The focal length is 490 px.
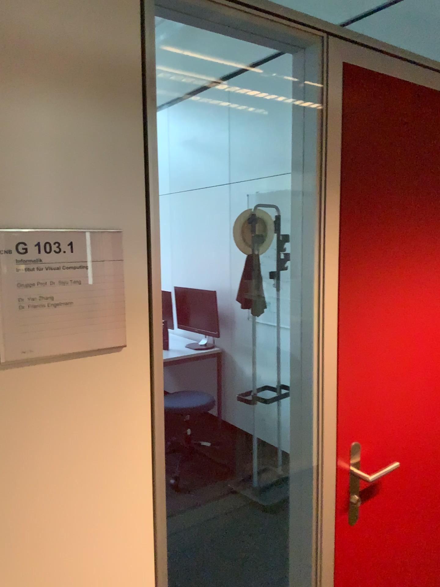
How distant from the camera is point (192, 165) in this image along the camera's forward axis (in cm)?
457

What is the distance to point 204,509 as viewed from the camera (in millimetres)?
3021

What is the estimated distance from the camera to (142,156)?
0.89m

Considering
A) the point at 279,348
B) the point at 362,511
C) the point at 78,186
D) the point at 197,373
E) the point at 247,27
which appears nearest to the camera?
the point at 78,186

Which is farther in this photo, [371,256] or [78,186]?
[371,256]

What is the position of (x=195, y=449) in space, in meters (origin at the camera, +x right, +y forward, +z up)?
(-0.14, 2.90, -0.97)

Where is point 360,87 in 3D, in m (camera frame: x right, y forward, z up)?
(0.35, 1.21, 0.50)

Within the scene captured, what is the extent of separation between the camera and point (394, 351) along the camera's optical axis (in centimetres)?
139

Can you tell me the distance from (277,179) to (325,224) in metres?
2.50

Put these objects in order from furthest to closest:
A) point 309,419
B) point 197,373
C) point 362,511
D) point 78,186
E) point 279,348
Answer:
point 197,373 → point 279,348 → point 362,511 → point 309,419 → point 78,186

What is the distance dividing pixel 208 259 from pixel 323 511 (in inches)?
131

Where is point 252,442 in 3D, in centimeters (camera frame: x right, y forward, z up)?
(27, 399, -128)

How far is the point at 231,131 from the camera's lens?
159 inches

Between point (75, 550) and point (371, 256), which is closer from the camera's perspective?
point (75, 550)

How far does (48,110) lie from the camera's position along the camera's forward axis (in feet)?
2.58

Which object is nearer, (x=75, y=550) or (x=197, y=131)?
(x=75, y=550)

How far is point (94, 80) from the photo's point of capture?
83 cm

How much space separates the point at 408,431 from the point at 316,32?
1.12m

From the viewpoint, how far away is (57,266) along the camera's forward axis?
812mm

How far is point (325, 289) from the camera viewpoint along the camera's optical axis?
1.19 meters

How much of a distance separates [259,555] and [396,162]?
2.19 m

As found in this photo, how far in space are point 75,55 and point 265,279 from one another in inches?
94.0

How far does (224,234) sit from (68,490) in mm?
3506
